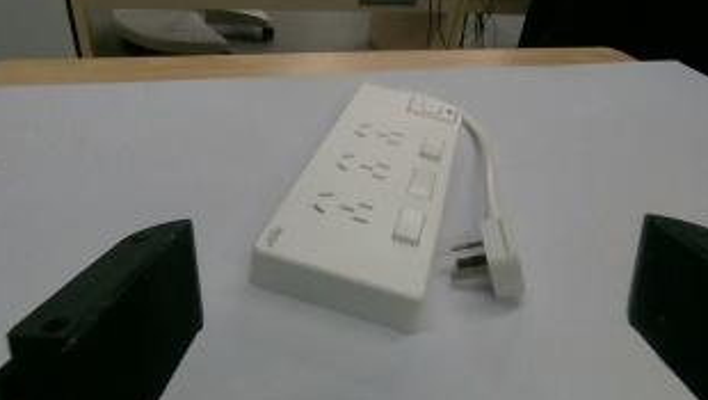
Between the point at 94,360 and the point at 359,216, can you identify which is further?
the point at 359,216

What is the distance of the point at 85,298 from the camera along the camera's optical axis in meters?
0.070

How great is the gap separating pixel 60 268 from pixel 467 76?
411 mm

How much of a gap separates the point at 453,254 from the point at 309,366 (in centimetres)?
11.5

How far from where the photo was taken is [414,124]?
0.361m

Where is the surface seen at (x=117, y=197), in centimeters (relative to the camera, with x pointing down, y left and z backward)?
(-0.1, 13.7, -28.9)

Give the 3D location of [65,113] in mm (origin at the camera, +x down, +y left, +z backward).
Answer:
(-60, 202, -349)

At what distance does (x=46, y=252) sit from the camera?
9.78 inches

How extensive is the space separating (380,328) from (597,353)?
0.113 metres

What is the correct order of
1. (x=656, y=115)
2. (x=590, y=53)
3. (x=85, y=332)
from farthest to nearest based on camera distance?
1. (x=590, y=53)
2. (x=656, y=115)
3. (x=85, y=332)

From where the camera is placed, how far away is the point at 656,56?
116.2cm

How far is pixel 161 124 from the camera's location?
1.168ft

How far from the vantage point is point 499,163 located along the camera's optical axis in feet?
1.268

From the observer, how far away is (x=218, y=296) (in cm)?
24.4

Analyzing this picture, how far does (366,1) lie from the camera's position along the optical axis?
161.9 centimetres

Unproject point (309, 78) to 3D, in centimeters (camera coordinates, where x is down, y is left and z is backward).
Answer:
(-10.9, 4.0, -45.2)

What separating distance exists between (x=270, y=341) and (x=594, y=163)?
1.037 feet

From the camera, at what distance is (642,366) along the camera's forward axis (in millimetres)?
246

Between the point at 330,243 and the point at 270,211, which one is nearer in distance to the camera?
the point at 330,243

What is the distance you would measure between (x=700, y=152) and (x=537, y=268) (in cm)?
28.6

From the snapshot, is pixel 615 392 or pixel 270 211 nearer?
pixel 615 392

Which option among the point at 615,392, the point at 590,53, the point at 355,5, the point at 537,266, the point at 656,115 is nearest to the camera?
the point at 615,392

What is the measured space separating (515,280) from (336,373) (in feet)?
0.342
